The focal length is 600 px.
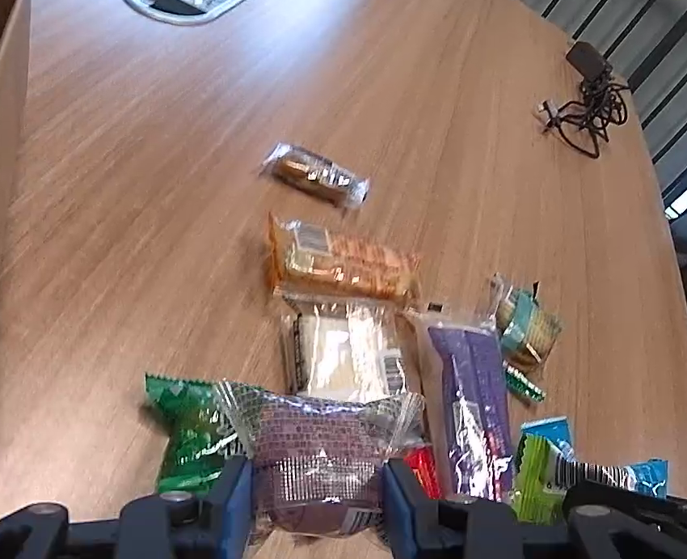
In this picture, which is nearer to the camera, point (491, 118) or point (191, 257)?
point (191, 257)

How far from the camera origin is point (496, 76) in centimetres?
68.8

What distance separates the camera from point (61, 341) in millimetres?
254

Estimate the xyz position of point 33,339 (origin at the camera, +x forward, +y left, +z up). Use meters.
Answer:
(0.248, 0.141, -0.025)

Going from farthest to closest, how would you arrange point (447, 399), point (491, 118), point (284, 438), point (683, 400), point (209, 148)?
point (491, 118) → point (683, 400) → point (209, 148) → point (447, 399) → point (284, 438)

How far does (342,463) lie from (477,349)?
20.5 centimetres

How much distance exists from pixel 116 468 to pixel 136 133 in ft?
0.71

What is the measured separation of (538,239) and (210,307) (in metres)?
0.31

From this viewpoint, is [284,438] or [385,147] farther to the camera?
[385,147]

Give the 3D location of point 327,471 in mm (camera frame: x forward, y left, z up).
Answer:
(141, 4, -46)

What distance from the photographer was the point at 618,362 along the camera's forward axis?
1.481 ft

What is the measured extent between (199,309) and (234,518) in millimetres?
199

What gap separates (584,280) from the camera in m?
0.50

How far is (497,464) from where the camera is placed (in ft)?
0.95

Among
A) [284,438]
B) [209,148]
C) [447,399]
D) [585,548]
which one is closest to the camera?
[585,548]

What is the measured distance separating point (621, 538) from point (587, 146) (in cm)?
69.8

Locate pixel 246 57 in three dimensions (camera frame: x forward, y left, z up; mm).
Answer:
(470, 78, 184)

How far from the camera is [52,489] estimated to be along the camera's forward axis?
0.21 m

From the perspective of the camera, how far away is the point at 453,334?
333 mm

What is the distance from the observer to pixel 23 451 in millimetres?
215

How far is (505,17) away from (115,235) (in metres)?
0.80

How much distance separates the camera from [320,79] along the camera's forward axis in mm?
497
